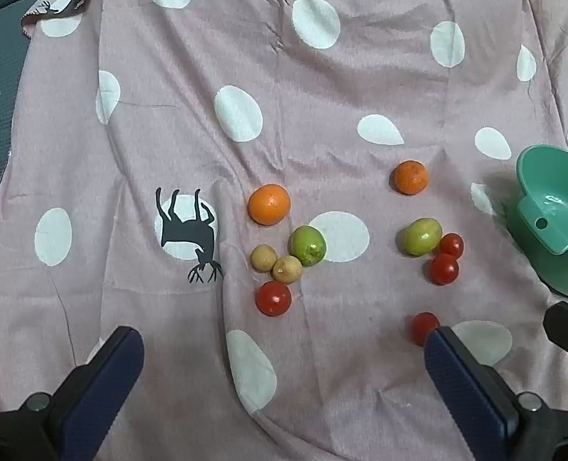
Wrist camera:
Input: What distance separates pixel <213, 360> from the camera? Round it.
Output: 26 cm.
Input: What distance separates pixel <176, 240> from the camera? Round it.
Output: 33 cm.
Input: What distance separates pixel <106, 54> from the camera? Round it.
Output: 32 cm.
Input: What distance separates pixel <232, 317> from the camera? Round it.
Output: 26 cm.
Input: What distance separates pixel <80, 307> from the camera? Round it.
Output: 30 cm.
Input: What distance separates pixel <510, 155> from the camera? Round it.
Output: 44 cm.
